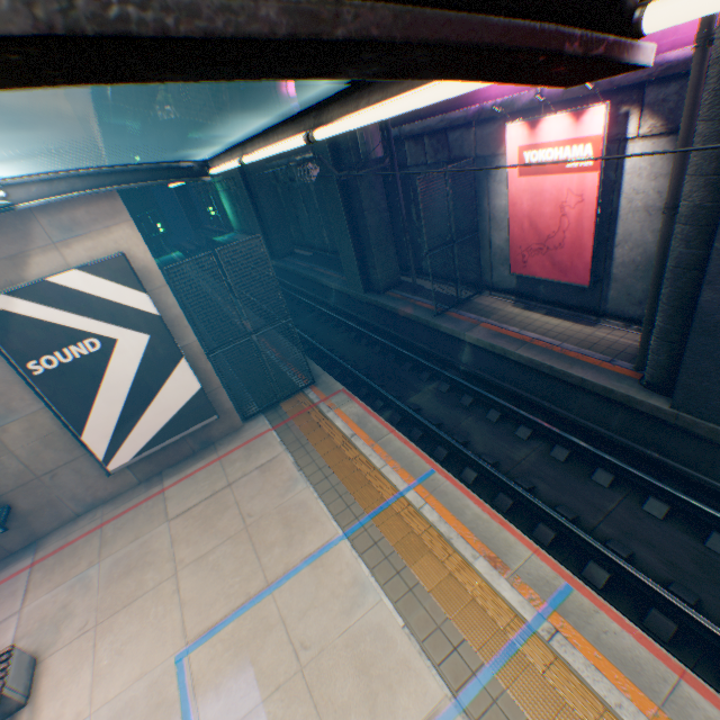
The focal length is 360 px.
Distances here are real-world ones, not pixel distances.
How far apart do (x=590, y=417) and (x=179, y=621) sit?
10.0m

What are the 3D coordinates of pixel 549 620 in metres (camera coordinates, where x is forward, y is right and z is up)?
(5.17, 2.72, -3.74)

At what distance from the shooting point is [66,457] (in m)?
8.59

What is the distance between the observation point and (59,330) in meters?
7.00

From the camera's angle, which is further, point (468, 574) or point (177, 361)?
point (177, 361)

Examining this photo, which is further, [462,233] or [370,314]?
[370,314]

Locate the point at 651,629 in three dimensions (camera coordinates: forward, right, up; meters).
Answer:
(5.73, 4.65, -4.29)

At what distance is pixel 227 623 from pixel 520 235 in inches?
479

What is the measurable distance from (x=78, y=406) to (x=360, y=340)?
1068 centimetres

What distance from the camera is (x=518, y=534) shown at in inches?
247

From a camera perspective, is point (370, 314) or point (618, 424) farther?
point (370, 314)

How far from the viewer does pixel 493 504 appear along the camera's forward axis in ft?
26.8

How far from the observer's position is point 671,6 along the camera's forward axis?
108 centimetres

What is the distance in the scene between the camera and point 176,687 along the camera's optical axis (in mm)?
5535

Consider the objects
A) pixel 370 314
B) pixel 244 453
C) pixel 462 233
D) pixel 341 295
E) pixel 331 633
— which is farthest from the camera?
pixel 341 295

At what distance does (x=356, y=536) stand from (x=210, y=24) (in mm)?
7511

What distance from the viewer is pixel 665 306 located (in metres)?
7.29

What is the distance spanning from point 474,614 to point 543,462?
4514mm

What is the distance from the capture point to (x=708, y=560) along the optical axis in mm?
6336

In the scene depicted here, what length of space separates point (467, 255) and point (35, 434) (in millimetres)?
14415

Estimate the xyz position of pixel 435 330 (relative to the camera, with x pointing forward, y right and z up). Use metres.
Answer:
(13.76, 2.90, 1.14)

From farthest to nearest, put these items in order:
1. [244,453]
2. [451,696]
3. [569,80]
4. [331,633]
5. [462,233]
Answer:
[462,233] → [244,453] → [331,633] → [451,696] → [569,80]

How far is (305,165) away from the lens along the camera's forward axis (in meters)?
11.8
